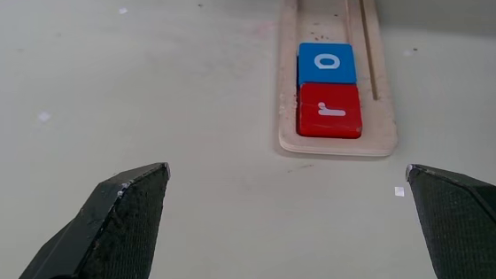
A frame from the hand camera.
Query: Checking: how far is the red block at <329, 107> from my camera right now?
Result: 17.5 cm.
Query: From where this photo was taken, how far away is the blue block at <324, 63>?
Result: 19.1 cm.
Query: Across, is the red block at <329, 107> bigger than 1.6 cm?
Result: Yep.
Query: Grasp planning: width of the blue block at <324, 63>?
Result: 3.1 cm.
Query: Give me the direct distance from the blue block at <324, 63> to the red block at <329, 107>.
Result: 3.1 cm.
